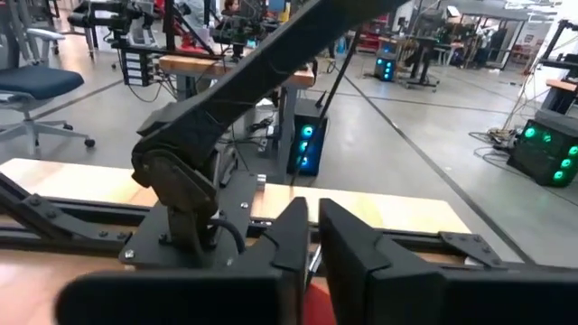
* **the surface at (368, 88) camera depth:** 538.2 cm
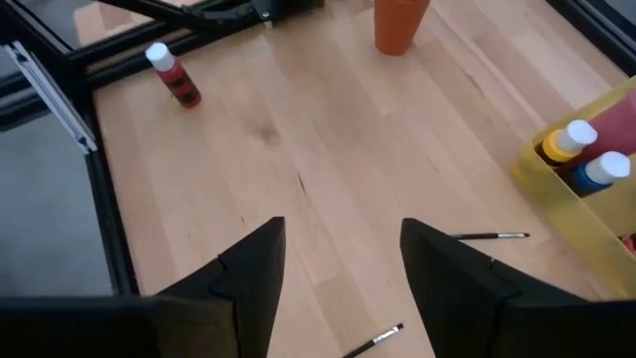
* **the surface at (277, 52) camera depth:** 50.6 cm
